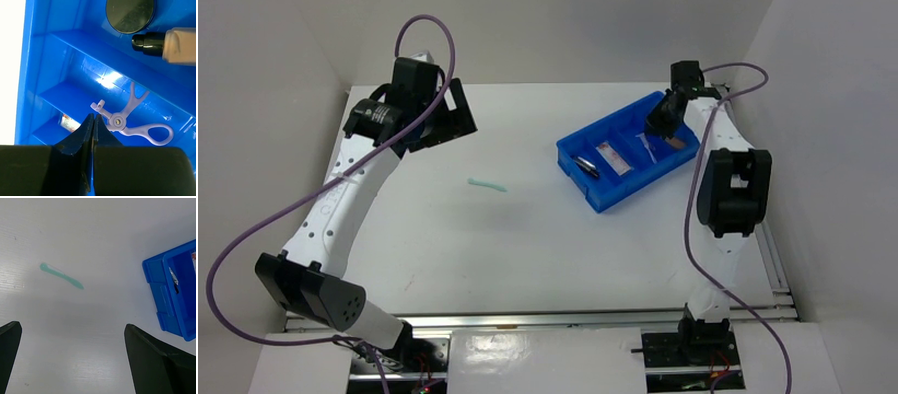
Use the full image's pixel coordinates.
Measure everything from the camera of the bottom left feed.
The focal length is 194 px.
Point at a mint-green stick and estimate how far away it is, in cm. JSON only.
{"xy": [61, 277], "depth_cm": 41.5}
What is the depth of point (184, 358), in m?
0.08
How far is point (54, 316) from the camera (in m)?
0.42
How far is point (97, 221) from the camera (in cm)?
42.1
